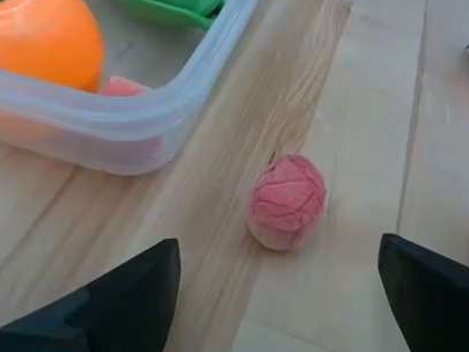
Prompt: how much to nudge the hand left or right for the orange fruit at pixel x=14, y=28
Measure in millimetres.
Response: 77 mm left.

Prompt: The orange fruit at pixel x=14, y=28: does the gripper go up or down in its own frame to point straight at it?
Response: Up.

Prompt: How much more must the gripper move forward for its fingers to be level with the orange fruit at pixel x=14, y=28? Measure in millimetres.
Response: Approximately 21 mm.

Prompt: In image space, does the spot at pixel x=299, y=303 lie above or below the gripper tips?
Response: Below.

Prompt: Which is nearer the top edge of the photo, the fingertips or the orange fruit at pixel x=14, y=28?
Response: The orange fruit at pixel x=14, y=28.

